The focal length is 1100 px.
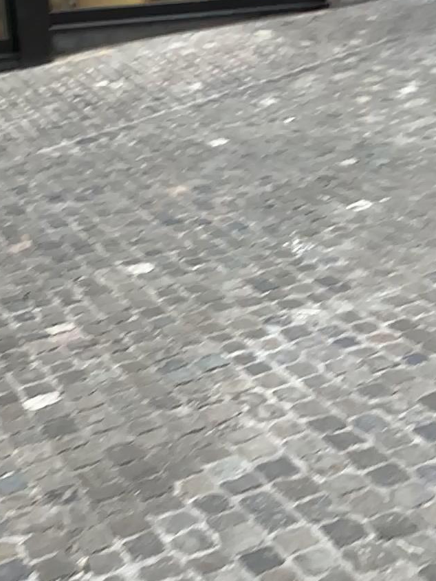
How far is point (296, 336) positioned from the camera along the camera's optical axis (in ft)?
11.3

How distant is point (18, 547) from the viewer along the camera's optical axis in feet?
8.33

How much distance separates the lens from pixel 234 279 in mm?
3979

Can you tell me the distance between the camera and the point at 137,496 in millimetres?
2692

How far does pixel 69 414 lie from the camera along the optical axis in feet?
10.3

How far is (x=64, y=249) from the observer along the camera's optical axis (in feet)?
14.8

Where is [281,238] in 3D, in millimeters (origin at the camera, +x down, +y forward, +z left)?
(-202, 4331, -249)

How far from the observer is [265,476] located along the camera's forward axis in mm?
2706

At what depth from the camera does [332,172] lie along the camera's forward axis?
502 centimetres

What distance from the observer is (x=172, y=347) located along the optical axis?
3499 mm
